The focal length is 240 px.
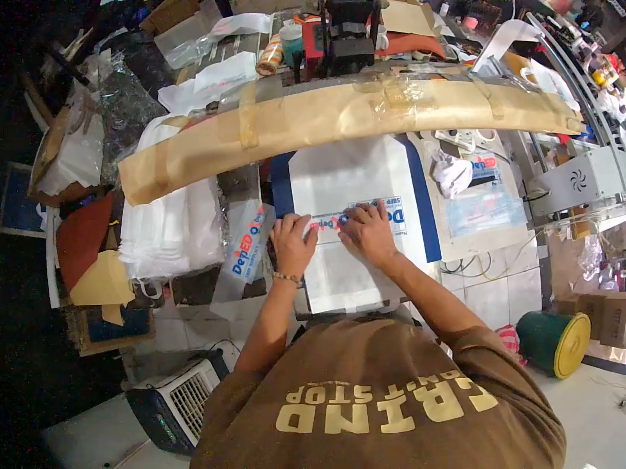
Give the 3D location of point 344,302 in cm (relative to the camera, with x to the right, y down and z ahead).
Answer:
(7.2, 16.0, 54.6)

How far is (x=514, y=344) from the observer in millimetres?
1012

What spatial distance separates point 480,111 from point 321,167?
46.7 centimetres

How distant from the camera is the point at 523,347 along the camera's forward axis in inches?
42.28

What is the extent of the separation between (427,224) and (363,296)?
232mm

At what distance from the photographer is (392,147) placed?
0.54 meters

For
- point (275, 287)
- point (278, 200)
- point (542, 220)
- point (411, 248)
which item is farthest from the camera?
point (542, 220)

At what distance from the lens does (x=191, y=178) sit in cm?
14.6

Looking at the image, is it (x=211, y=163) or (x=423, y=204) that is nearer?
(x=211, y=163)

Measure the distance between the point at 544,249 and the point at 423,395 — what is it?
179.0 centimetres

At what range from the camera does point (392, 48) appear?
0.71 metres

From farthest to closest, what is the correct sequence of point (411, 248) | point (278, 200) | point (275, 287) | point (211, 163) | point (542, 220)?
1. point (542, 220)
2. point (278, 200)
3. point (411, 248)
4. point (275, 287)
5. point (211, 163)

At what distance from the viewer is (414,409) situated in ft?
0.62

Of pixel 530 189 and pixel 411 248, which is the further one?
pixel 530 189

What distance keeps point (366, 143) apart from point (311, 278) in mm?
358

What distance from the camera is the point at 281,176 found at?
0.58 metres

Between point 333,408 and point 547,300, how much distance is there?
191.7 centimetres

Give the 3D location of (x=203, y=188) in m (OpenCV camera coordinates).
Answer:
(-0.323, -0.133, 0.646)

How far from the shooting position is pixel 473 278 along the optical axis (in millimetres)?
1173

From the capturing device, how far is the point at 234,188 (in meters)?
0.73

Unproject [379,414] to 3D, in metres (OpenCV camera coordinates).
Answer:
(0.062, 0.192, 0.197)

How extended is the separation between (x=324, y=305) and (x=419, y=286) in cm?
22.7

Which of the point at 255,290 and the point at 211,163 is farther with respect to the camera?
the point at 255,290
